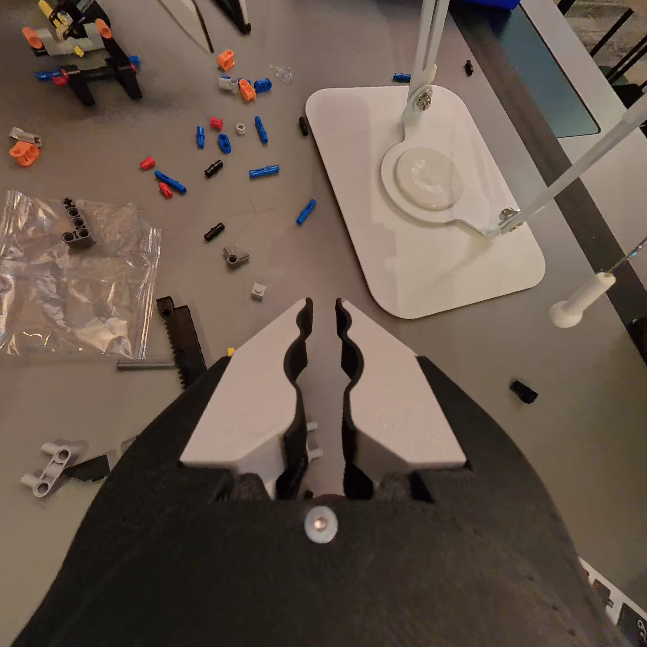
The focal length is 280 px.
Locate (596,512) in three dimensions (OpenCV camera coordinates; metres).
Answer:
(0.191, 0.132, 0.195)

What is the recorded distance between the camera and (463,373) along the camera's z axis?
0.685 feet

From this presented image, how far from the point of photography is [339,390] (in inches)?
7.45

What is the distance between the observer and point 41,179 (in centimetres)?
19.5

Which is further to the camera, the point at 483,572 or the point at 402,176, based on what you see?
the point at 402,176

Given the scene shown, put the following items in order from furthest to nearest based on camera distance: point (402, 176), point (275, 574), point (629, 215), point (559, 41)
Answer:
point (559, 41) → point (629, 215) → point (402, 176) → point (275, 574)

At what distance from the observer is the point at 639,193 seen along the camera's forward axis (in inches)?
12.10

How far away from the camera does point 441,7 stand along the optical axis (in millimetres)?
194

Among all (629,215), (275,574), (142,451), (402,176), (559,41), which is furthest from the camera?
(559,41)

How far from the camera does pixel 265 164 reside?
23.3cm

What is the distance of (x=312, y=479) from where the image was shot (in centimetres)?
17.0

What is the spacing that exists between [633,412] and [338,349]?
0.245 metres

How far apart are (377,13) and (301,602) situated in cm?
47.2

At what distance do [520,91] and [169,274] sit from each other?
418mm

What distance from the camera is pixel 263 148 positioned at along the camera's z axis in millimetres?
237

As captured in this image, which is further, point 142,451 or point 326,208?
point 326,208

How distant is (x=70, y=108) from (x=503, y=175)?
0.369m

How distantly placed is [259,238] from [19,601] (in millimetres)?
231

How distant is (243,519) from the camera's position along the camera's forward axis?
0.161ft

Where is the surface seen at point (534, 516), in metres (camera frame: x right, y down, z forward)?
(0.041, 0.037, 0.054)

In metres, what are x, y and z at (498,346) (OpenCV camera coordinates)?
(0.137, 0.018, 0.221)

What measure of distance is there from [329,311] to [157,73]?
24.6cm

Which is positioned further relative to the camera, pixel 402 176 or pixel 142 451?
pixel 402 176
